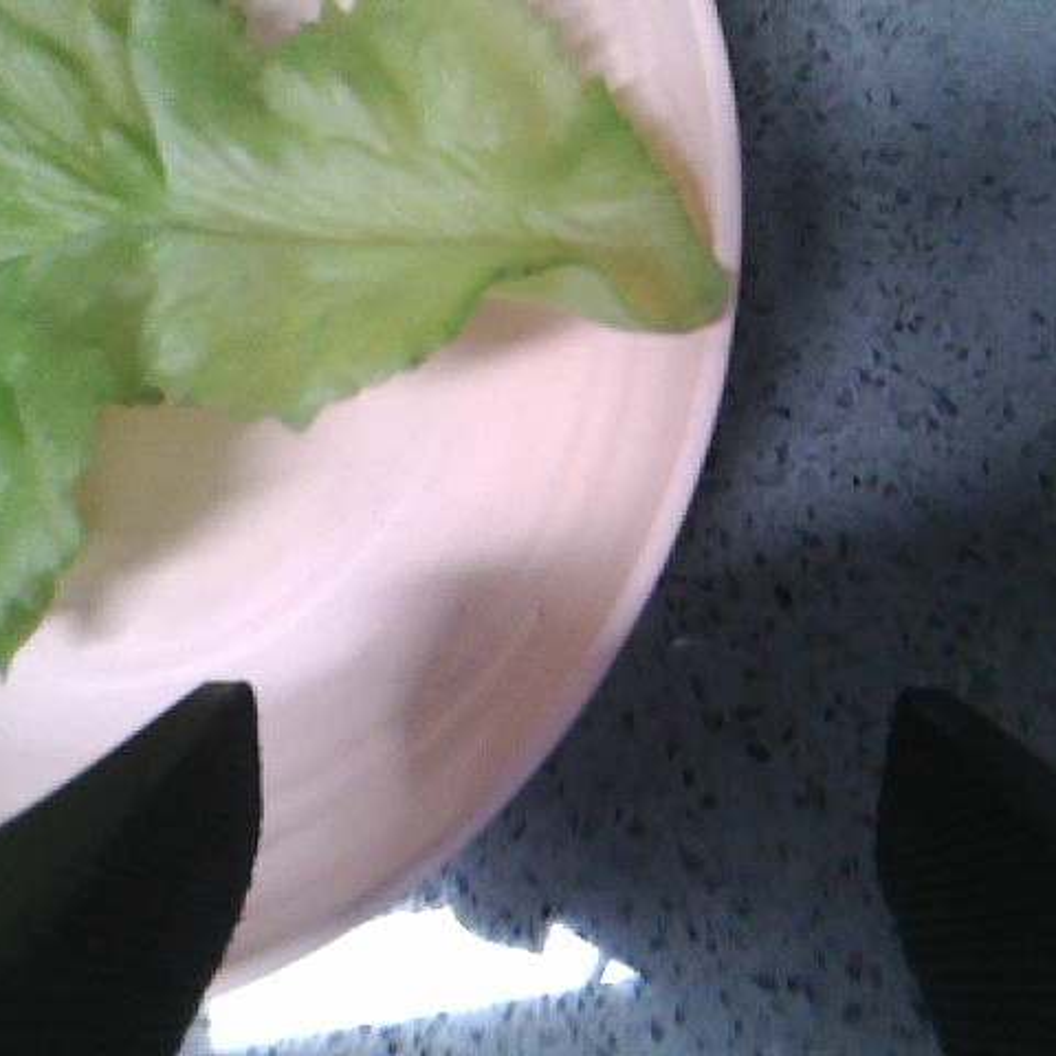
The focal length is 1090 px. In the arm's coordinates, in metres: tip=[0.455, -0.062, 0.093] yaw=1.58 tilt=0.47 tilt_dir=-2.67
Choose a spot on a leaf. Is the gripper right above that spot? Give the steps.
Leaf: pixel (137, 203)
Where the gripper would land: (629, 716)
Gap right in the picture ~ -0.071 m
Gap up in the picture ~ 0.072 m
Picture right, in the arm's axes = (cos(yaw), sin(yaw)) = (cos(1.58), sin(1.58)) = (-0.009, 1.000)
Picture up, in the arm's axes = (-sin(yaw), cos(yaw)) = (-1.000, -0.009)
Move = gap right * picture right + gap up * picture up = -0.071 * (-0.009, 1.000) + 0.072 * (-1.000, -0.009) = (-0.071, -0.072) m
Goal = tip + move = (0.455, -0.062) + (-0.071, -0.072) = (0.384, -0.134) m
Length of the move = sqrt((-0.071)**2 + (-0.072)**2) = 0.101 m
Lined up (within 0.02 m)? 0.101 >= 0.02, so no
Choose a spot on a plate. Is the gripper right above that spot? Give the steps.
Plate: pixel (421, 570)
Where the gripper would land: (629, 716)
Gap right in the picture ~ -0.030 m
Gap up in the picture ~ 0.020 m
Picture right, in the arm's axes = (cos(yaw), sin(yaw)) = (cos(1.58), sin(1.58)) = (-0.009, 1.000)
Picture up, in the arm's axes = (-sin(yaw), cos(yaw)) = (-1.000, -0.009)
Move = gap right * picture right + gap up * picture up = -0.030 * (-0.009, 1.000) + 0.020 * (-1.000, -0.009) = (-0.020, -0.030) m
Goal = tip + move = (0.455, -0.062) + (-0.020, -0.030) = (0.435, -0.092) m
Length of the move = sqrt((-0.020)**2 + (-0.030)**2) = 0.036 m
Lined up (within 0.02 m)? 0.036 >= 0.02, so no
